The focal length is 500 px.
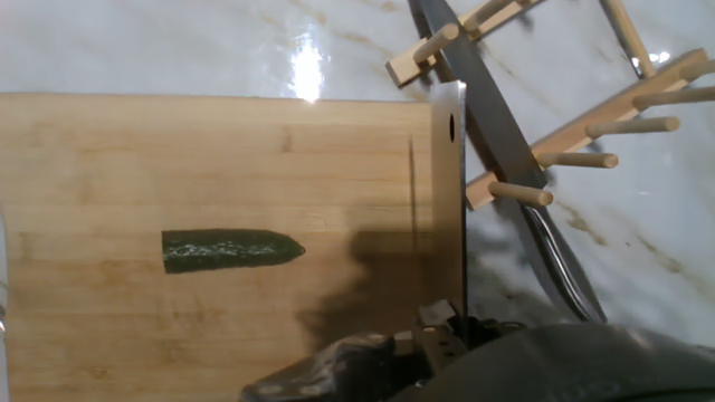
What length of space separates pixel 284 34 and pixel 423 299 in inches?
8.92

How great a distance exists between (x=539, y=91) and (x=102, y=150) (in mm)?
327

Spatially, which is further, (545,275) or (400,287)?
(545,275)

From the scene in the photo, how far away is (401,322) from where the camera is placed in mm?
390

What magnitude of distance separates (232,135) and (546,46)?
24.9cm

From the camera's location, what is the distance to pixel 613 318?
42.4cm

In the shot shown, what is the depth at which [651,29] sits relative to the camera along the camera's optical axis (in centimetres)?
39.9

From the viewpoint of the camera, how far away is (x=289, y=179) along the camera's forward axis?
0.370 metres

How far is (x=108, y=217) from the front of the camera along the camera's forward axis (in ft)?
1.190

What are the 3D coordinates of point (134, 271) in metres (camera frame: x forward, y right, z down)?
(0.369, -0.167, 0.049)

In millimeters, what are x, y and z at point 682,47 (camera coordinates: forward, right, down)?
(402, 252, -125)

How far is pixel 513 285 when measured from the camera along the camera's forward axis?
0.413m

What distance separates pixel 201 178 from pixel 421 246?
0.558 ft

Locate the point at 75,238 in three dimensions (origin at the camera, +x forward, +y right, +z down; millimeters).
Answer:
(363, -206, 24)

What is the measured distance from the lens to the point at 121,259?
367 millimetres

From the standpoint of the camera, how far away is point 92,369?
1.227 ft

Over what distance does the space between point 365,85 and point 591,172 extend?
19.4 cm

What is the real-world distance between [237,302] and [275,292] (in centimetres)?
2.9

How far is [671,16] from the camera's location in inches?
15.69

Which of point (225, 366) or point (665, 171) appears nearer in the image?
point (225, 366)

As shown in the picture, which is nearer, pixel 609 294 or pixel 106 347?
pixel 106 347
